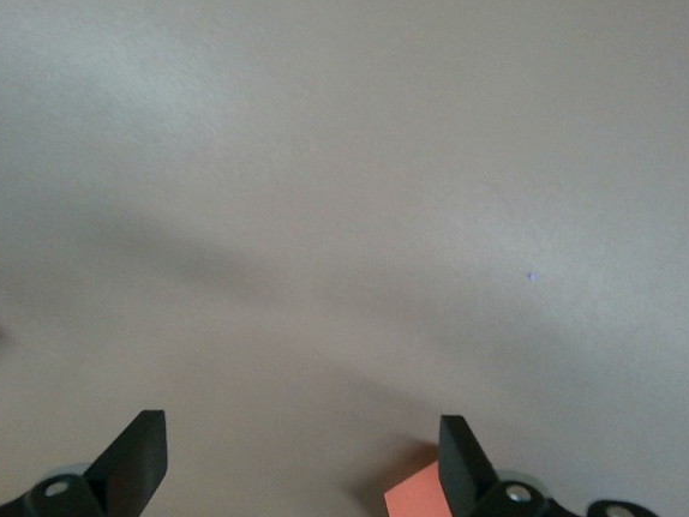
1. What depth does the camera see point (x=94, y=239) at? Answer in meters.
Somewhere near 0.295 m.
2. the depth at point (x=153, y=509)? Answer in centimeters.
The depth is 32.1 cm.
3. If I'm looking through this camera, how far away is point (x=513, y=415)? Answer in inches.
Depth: 12.7 in.
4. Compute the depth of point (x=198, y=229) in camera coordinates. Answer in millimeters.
That's 297 mm.
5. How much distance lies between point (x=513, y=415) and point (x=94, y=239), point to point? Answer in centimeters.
Best guess: 30.5 cm.
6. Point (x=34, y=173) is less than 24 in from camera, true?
yes
